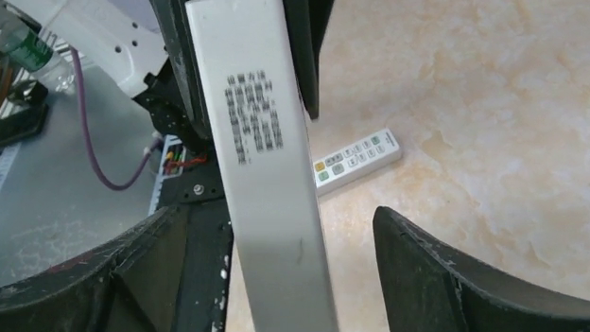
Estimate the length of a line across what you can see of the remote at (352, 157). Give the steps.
Actual size ≈ 3.8 cm
Endpoints: (347, 146), (361, 176)
Size in pixels = √((361 − 347)² + (176 − 146)²) = 33 px
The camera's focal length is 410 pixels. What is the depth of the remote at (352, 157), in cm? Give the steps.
Depth = focal length × actual size / size in pixels = 410 × 3.8 / 33 = 47.2 cm
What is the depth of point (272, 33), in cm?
11.9
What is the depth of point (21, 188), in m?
0.70
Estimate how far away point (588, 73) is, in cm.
43.0
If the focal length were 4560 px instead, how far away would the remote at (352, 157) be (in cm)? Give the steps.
Depth = focal length × actual size / size in pixels = 4560 × 3.8 / 33 = 525.1 cm
